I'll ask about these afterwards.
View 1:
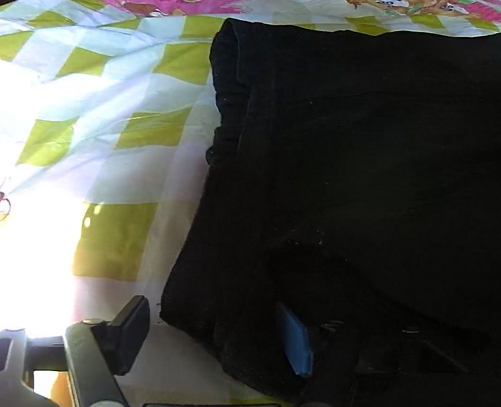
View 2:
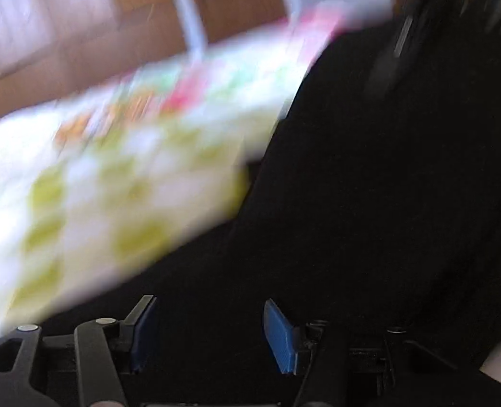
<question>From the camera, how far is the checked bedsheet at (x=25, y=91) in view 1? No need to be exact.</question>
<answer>301mm</answer>
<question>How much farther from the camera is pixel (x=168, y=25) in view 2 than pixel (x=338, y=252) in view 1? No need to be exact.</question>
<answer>1989mm</answer>
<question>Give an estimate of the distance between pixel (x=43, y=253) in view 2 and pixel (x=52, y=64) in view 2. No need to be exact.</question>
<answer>2089mm</answer>
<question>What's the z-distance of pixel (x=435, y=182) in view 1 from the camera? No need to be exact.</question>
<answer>187mm</answer>
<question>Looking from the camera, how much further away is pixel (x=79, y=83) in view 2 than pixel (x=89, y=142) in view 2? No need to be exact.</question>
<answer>1403mm</answer>
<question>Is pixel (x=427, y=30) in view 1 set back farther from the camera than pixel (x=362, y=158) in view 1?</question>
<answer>yes</answer>
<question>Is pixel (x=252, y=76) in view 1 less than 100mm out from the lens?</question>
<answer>no</answer>
